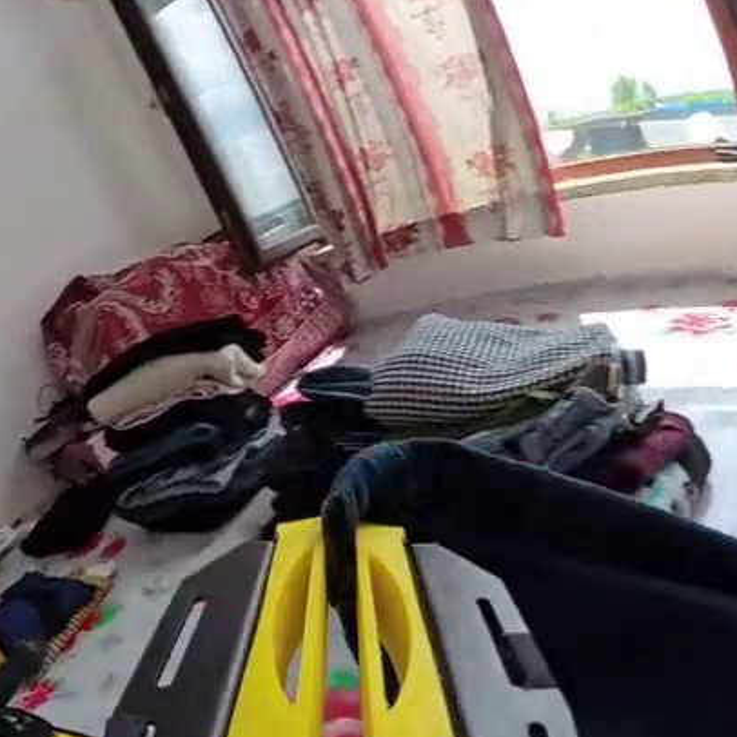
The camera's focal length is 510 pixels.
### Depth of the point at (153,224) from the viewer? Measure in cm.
217.3 centimeters

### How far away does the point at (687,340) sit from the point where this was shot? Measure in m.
1.212 meters

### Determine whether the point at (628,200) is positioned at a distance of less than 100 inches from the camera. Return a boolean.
true

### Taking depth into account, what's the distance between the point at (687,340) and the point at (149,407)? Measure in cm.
131.2 centimeters

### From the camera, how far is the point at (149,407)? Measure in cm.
102.5 centimeters

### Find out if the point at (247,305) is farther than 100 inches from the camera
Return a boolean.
false

